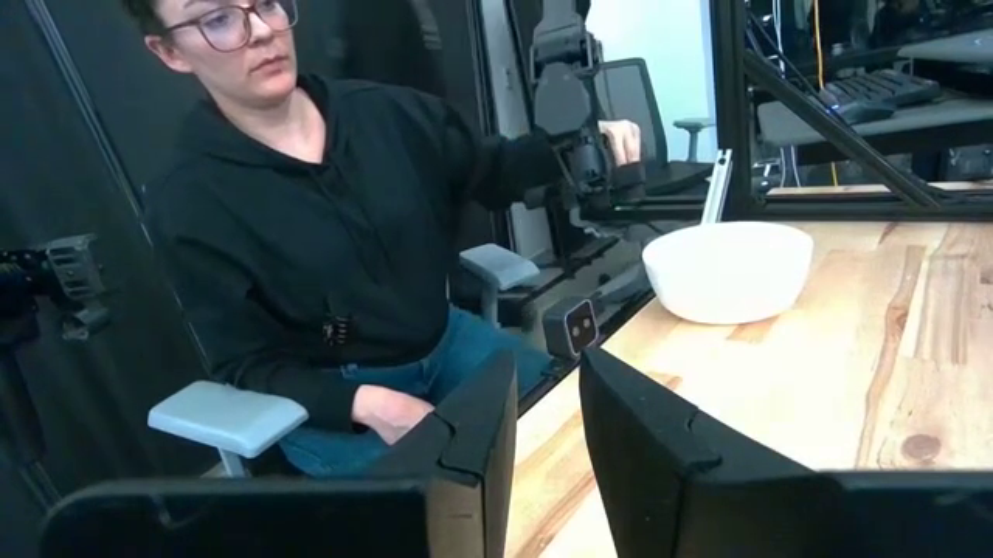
Relative to my fingers, the white bowl at x=750, y=292 is on my right.
In the pointing direction, the distance still to close between the jaws and the white bowl at x=750, y=292 is 12.7 inches.
